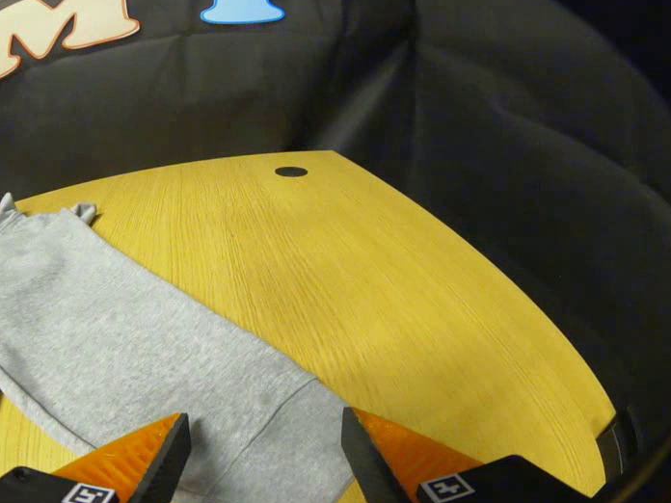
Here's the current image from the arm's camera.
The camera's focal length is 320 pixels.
The distance from the camera to the point at (208, 137) is 0.536 meters.
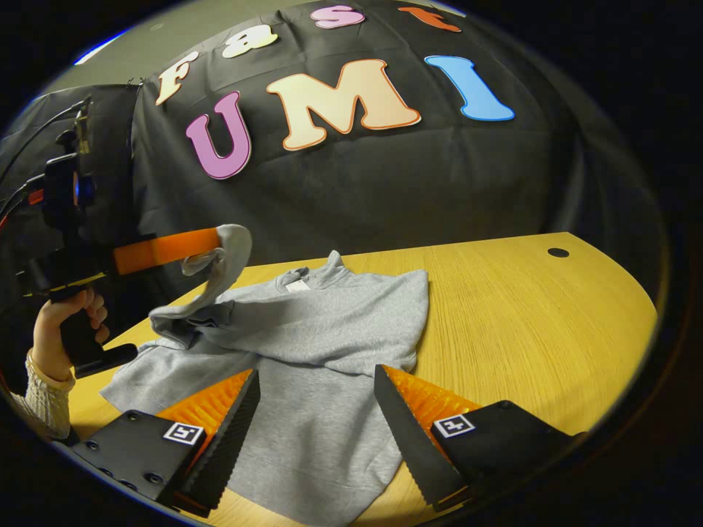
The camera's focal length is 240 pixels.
The distance from the camera to the point at (244, 359) is 0.258 meters.
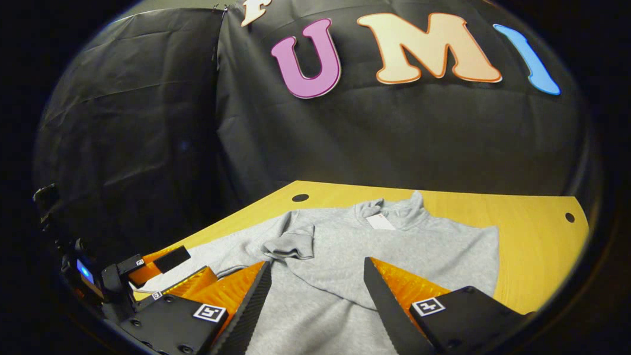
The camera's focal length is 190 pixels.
The distance from the camera to the point at (278, 124) is 0.691 meters.
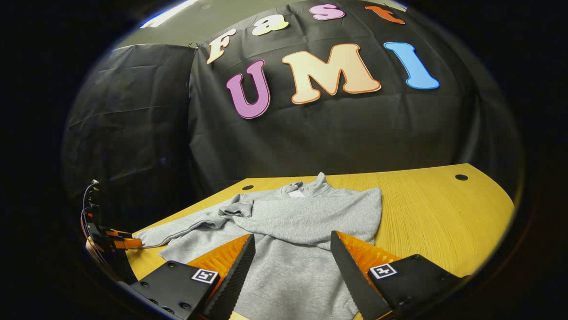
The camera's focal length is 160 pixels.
The distance from the camera to the point at (390, 221) is 0.230 meters.
